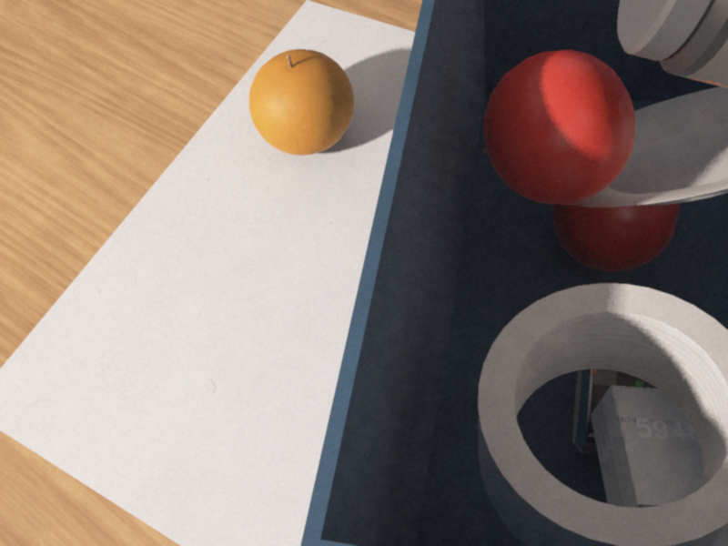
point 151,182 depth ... 23 inches
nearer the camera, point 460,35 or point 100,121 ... Point 460,35
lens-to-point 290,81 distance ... 21 inches
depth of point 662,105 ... 18 inches
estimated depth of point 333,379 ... 19 inches
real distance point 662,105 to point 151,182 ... 14 inches
